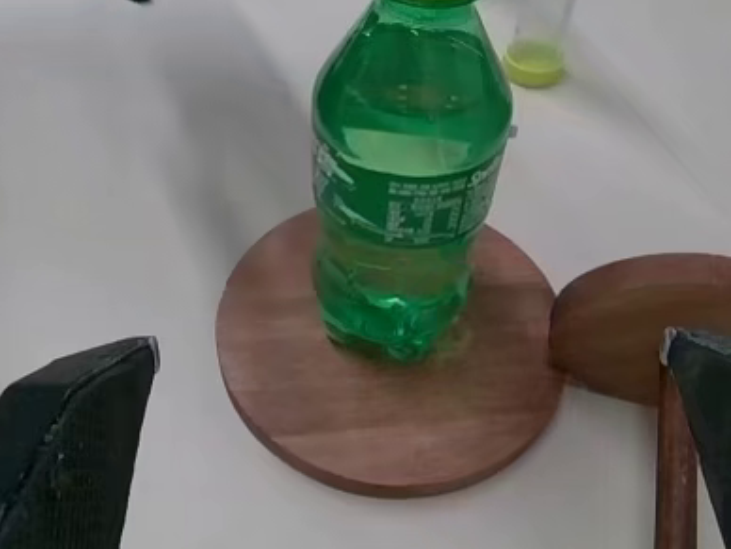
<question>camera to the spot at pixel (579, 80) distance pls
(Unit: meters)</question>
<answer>Approximately 0.437 m.</answer>
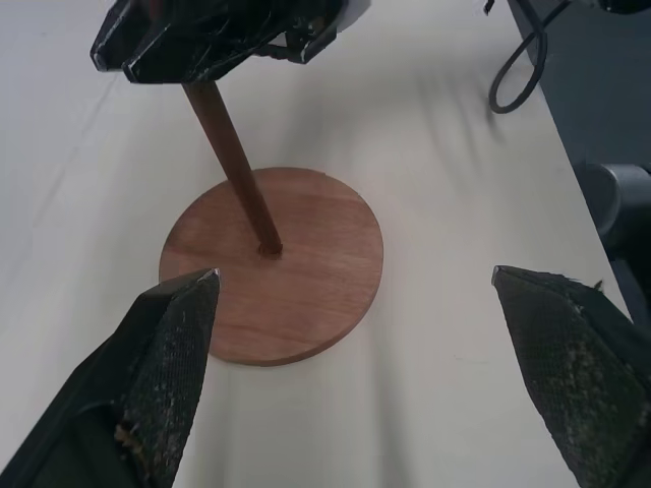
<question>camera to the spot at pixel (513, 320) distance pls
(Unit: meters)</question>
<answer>Approximately 0.093 m.</answer>
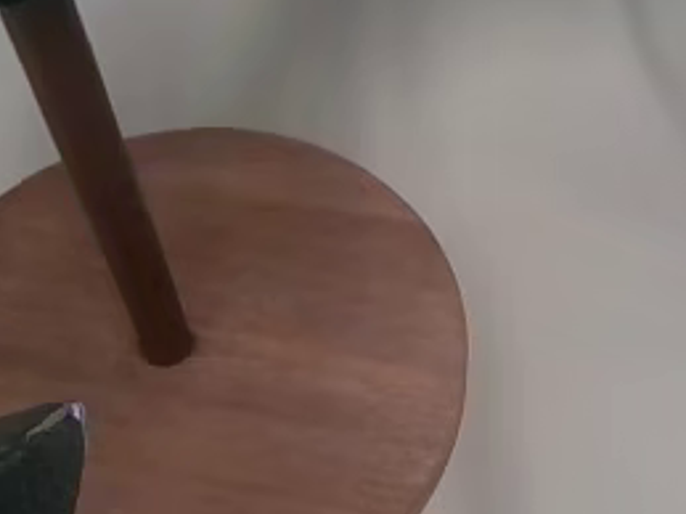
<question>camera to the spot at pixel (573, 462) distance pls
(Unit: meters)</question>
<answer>Approximately 0.232 m.</answer>
